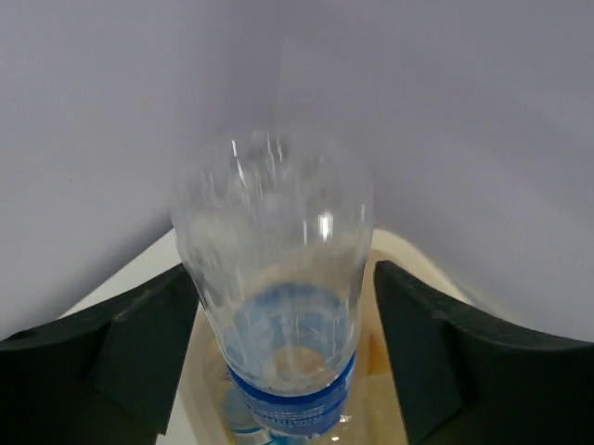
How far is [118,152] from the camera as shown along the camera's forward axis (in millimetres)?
417

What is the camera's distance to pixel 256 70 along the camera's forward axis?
20.84 inches

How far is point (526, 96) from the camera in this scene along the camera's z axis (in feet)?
1.222

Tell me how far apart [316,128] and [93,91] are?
1.112ft

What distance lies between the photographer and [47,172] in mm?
360

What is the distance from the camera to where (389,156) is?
53.5cm

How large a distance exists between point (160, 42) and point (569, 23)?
15.17 inches

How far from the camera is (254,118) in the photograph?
60.4 centimetres

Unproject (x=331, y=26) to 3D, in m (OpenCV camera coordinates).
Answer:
(0.041, -0.259, 0.463)

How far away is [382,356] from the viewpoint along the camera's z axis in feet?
1.145

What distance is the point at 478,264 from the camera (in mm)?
555

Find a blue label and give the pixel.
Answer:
(295, 311)

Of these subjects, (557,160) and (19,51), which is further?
(557,160)

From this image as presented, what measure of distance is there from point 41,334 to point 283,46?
1.788 feet

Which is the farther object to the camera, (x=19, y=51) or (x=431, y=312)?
(x=19, y=51)

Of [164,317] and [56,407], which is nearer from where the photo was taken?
[56,407]

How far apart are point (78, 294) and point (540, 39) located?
0.620 meters

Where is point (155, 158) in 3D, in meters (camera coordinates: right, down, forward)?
(-0.189, -0.091, 0.473)
